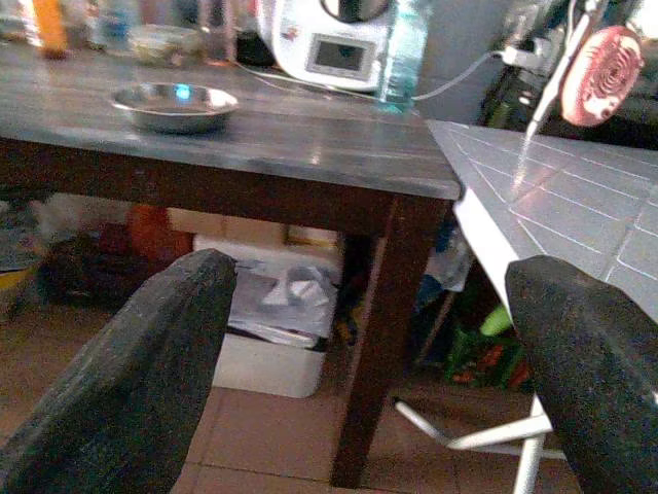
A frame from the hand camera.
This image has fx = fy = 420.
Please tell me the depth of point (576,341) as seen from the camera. The estimated depth of point (576,341) from the camera is 0.074 m.
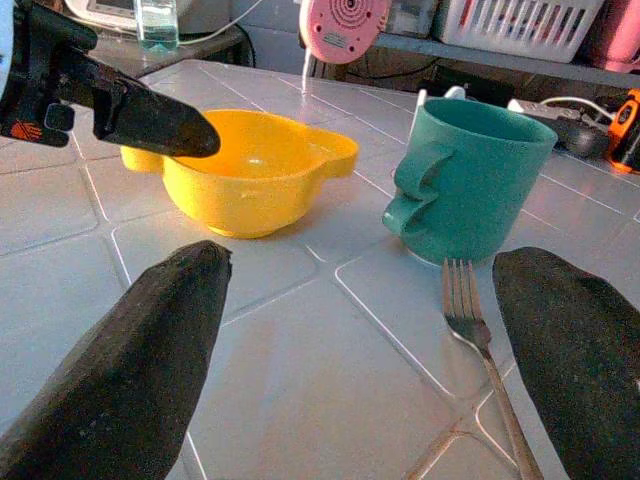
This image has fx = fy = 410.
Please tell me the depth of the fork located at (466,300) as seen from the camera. The estimated depth of the fork located at (466,300) from the camera is 0.233 m.
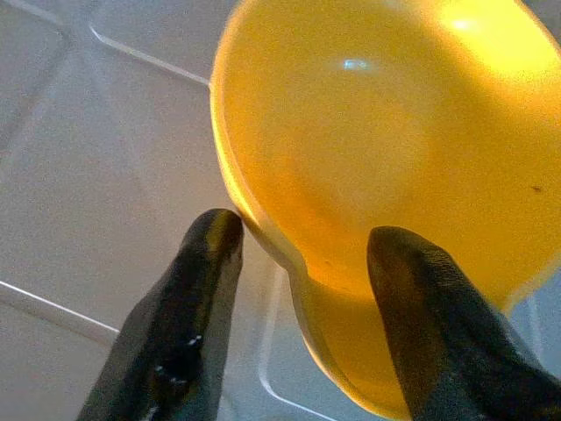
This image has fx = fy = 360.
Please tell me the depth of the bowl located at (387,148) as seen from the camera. The estimated depth of the bowl located at (387,148) from the camera is 0.148 m.
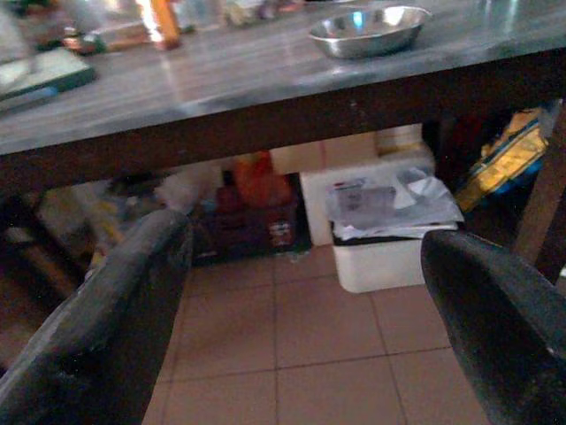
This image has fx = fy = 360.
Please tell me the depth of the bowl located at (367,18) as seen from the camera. The estimated depth of the bowl located at (367,18) from the camera is 0.499 m.
